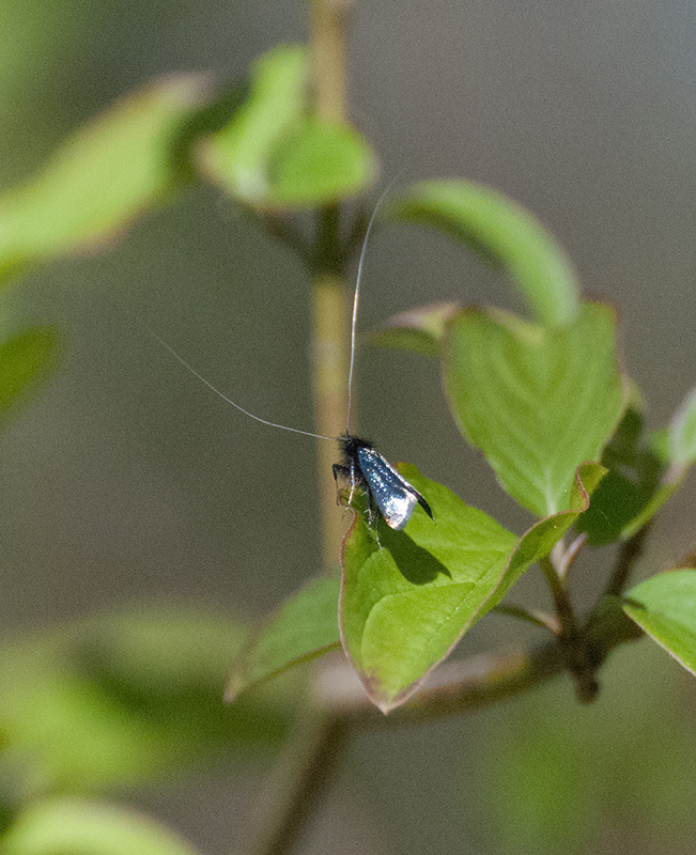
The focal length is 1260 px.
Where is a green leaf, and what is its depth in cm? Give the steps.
Pixel: (432, 581)
Opposite edges: (346, 654), (597, 464)
Span in the image = sqrt((597 - 346)^2 + (654 - 464)^2) = 315 px
Physical span: about 2.2 cm
Depth = focal length * physical span / span in the image = 1260 * 2.2 / 315 = 8.8 cm
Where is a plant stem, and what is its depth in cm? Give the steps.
Pixel: (472, 674)
Opposite edges: (324, 706), (638, 636)
Span in the image = sqrt((638 - 324)^2 + (706 - 636)^2) = 322 px
Physical span: about 2.9 cm
Depth = focal length * physical span / span in the image = 1260 * 2.9 / 322 = 11.3 cm
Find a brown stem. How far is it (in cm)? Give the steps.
Pixel: (572, 637)
Opposite edges: (547, 557), (591, 701)
Span in the image = sqrt((591 - 547)^2 + (701 - 557)^2) = 151 px
Physical span: about 1.2 cm
Depth = focal length * physical span / span in the image = 1260 * 1.2 / 151 = 10.0 cm
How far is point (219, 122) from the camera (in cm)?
15.4
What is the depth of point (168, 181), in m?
0.148
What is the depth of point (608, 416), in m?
0.100
